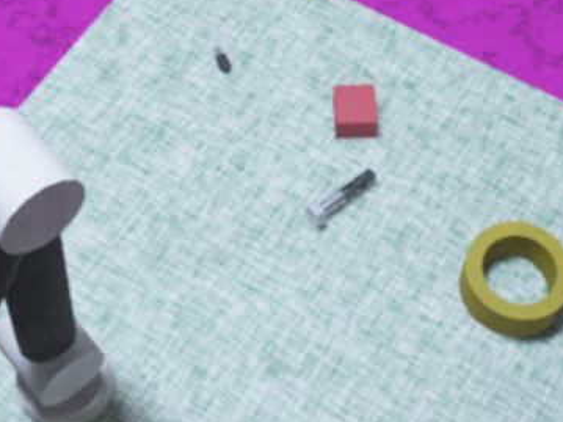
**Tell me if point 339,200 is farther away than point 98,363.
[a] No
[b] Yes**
b

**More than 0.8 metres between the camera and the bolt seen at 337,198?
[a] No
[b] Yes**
b

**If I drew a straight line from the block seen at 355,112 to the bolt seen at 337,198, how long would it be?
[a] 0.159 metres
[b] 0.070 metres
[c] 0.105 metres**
c

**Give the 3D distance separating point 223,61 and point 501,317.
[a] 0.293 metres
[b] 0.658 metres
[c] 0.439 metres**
c

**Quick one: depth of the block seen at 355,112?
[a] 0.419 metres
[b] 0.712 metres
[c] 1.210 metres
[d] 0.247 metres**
c

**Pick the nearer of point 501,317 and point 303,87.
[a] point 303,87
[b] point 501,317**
b

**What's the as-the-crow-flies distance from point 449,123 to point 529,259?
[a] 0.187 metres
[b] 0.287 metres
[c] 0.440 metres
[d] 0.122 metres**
a

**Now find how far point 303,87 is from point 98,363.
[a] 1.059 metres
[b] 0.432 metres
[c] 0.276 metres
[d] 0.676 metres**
b

